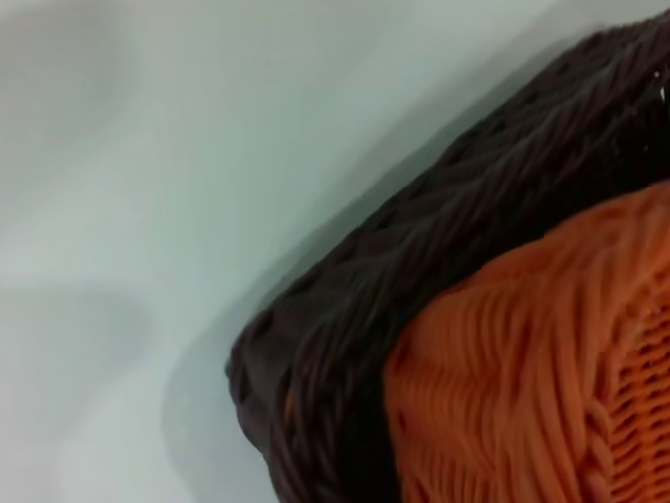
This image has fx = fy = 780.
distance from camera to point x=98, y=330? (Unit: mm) about 241 mm
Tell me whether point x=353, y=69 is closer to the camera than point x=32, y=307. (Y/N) N
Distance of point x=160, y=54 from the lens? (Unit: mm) about 238 mm
